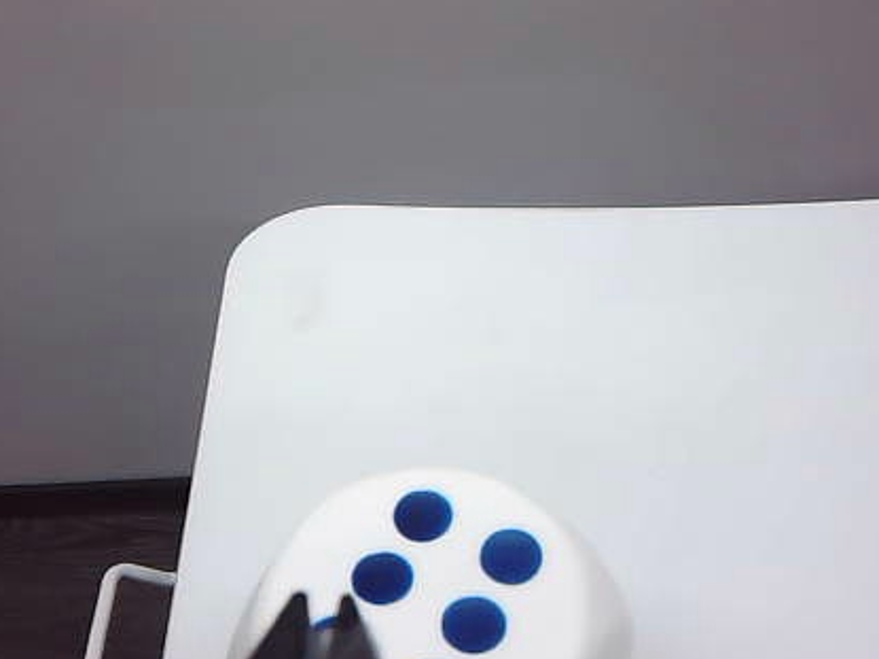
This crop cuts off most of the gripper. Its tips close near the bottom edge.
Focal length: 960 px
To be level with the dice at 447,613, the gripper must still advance 8.9 cm.
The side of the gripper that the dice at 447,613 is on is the right.
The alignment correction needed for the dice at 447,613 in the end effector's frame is 1.7 cm to the right and 10.3 cm down.
